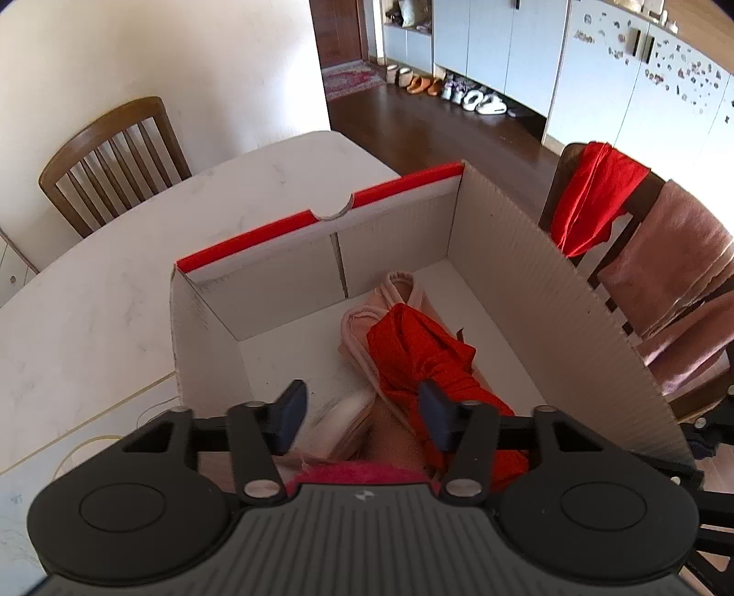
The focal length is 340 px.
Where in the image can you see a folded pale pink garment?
(390,298)

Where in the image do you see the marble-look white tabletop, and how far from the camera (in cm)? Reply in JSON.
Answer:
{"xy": [106, 294], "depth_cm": 32.1}

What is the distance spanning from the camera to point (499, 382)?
23.8 centimetres

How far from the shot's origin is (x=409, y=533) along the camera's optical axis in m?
0.047

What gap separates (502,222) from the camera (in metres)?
0.207

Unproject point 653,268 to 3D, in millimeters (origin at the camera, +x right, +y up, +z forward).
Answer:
(414, 51, 360)

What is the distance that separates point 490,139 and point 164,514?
6.756ft

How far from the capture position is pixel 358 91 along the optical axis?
2134 mm

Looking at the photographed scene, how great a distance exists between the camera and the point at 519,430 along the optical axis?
87mm

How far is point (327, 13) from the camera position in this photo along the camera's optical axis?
201.6cm

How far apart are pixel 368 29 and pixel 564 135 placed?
1907 millimetres

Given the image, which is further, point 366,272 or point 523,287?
point 366,272

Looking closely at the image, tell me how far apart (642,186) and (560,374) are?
1.207ft

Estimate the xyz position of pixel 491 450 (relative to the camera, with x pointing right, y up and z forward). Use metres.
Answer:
(0.030, -0.034, 0.072)

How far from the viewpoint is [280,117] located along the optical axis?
106.3 centimetres

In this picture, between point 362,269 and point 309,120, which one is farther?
point 309,120

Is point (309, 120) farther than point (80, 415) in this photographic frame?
Yes

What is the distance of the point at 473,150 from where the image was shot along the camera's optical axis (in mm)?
1636

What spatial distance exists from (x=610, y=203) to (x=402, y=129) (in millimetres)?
1643
